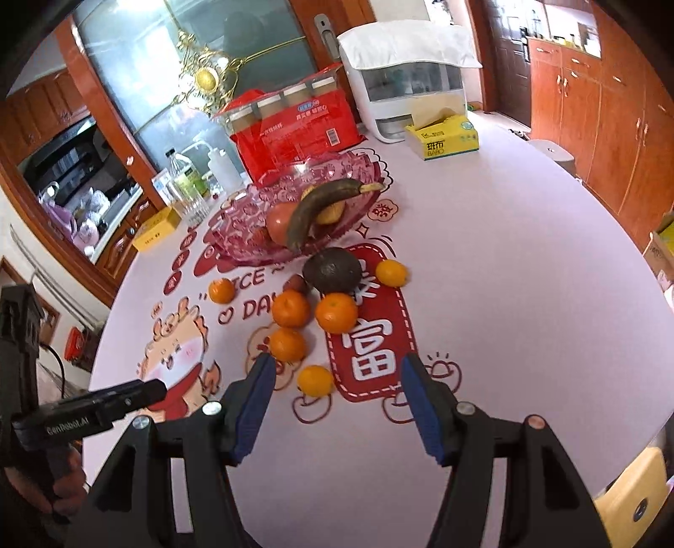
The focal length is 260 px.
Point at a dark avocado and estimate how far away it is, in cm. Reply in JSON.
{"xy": [333, 271], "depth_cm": 28.2}
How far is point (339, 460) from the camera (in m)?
0.205
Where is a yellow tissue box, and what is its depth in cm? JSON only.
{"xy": [453, 135], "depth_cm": 39.9}
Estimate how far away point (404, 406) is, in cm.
21.9
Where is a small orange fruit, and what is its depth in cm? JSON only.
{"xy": [335, 311], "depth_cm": 26.4}
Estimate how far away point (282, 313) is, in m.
0.284
